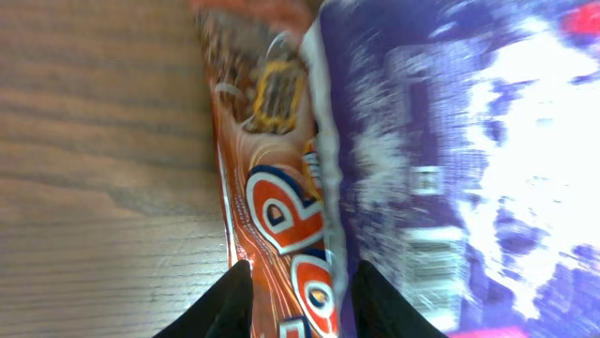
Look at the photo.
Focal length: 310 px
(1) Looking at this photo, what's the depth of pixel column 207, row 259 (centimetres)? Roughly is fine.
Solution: Approx. 13 cm
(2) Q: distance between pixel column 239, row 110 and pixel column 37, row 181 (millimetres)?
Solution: Approx. 85 mm
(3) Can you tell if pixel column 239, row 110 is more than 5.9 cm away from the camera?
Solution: Yes
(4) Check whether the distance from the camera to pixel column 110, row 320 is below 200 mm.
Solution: Yes
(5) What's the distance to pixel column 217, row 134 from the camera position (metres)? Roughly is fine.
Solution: Approx. 0.12 m
